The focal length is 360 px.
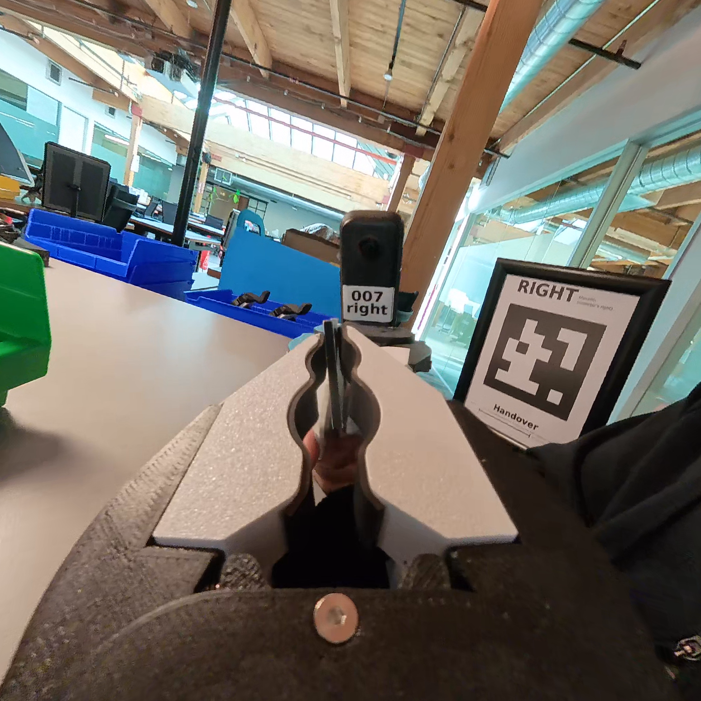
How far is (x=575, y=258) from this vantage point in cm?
284.5

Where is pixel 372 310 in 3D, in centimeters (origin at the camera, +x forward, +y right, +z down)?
(28.7, 1.6, -2.9)

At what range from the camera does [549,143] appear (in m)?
4.062

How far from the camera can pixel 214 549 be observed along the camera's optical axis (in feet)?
0.197

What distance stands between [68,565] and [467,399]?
2.293 ft

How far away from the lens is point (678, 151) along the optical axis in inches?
125.67

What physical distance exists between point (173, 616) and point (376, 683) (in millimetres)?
29

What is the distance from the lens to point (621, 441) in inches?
15.17

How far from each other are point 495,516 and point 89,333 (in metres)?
0.449

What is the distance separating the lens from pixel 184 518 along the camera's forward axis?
6.5cm

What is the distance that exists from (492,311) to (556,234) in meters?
3.301

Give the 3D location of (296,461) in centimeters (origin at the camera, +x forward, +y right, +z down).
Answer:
(7.7, -1.2, 2.4)

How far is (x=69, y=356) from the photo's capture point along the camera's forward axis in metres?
0.323

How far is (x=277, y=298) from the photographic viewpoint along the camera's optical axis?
907 mm

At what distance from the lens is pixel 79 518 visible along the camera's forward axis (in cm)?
17.2

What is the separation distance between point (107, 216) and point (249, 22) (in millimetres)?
3890

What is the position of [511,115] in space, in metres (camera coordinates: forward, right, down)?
(5.036, 2.061, -3.011)
